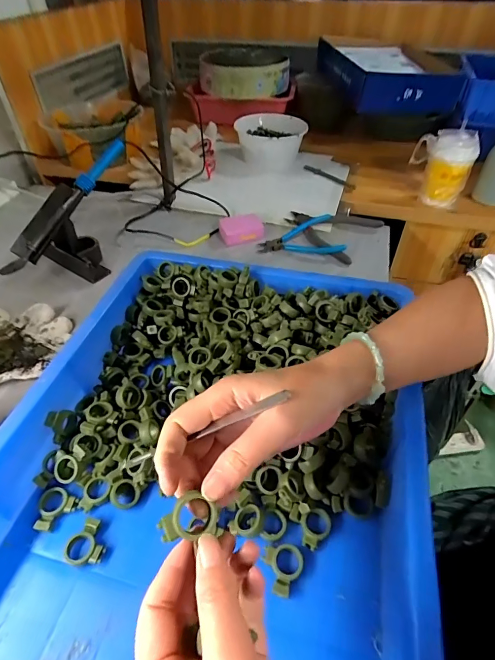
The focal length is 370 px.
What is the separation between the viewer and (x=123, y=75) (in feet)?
4.164

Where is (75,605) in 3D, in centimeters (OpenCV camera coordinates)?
(-14.1, 22.6, 30.5)

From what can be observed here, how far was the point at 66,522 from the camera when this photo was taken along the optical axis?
0.344 metres

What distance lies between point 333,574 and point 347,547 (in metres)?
0.026

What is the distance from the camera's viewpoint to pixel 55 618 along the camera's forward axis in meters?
0.300

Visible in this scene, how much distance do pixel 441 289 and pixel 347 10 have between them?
45.17 inches

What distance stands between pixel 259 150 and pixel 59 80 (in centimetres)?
67.1

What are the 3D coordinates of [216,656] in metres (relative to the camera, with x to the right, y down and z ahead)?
(-0.014, 0.149, 0.170)

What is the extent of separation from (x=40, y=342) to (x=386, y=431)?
45.8 cm

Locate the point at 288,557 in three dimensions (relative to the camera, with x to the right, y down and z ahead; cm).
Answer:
(3.6, 19.8, 32.5)

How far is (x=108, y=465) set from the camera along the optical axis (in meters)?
0.371

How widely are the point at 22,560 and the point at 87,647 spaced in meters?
0.095

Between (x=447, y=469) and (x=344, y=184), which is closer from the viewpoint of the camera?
(x=344, y=184)

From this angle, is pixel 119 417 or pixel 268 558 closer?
pixel 268 558

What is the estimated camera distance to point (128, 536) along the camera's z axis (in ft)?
1.110

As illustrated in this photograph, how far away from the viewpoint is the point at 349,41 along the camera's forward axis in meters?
1.092

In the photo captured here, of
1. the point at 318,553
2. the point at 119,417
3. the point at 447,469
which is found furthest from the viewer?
the point at 447,469

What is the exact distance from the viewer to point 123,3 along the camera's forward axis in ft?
3.934

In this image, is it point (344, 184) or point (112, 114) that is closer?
point (344, 184)

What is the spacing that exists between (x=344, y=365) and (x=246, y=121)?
847 mm

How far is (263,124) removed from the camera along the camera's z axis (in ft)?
3.116

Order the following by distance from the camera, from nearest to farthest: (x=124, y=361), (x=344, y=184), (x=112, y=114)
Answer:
(x=124, y=361)
(x=344, y=184)
(x=112, y=114)

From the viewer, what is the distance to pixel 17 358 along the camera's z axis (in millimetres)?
493
